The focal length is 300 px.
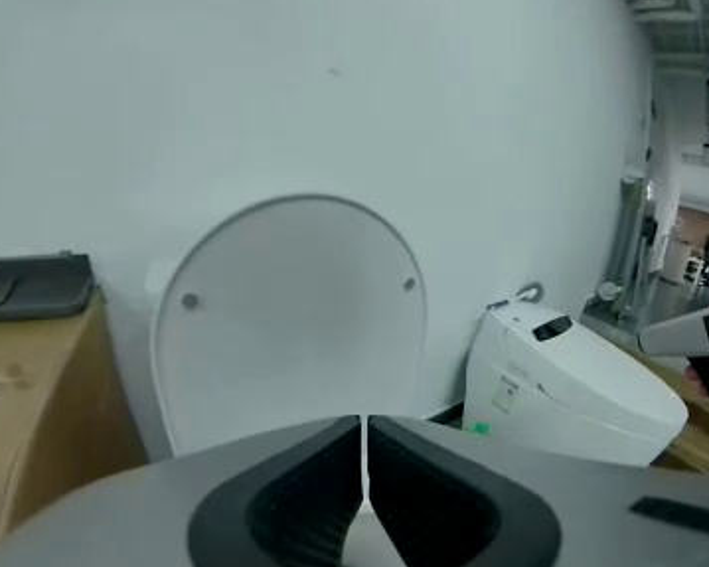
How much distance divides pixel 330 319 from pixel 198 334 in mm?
154

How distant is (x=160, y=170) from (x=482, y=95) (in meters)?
0.762

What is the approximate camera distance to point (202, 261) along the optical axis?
27.6 cm

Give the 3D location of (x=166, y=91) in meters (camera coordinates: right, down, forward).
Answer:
(-0.287, -0.288, 0.363)

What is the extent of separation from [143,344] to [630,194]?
262.1cm

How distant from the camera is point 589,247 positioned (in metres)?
1.401

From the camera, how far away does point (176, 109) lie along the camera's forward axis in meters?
0.381

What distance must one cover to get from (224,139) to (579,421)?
99.7 centimetres

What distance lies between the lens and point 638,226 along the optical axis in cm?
145.7

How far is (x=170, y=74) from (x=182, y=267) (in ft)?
1.096

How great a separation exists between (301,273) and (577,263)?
160.6 centimetres

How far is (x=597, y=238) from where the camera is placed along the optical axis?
143.7 cm

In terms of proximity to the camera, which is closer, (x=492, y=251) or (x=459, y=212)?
(x=459, y=212)

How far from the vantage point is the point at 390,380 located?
442mm

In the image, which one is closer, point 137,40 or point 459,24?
point 137,40

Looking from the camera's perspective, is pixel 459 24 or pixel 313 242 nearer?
pixel 313 242

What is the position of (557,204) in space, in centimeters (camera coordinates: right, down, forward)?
(82.5, -31.8, 104.4)

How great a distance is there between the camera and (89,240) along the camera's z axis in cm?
37.7

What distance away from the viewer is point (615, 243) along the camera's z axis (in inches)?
67.64

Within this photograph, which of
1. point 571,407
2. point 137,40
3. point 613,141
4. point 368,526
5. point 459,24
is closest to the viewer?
point 137,40

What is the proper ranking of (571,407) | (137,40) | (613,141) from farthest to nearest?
(613,141) → (571,407) → (137,40)

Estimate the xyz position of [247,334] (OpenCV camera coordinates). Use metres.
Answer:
(-0.117, 0.057, 0.317)

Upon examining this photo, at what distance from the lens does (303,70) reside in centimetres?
45.0
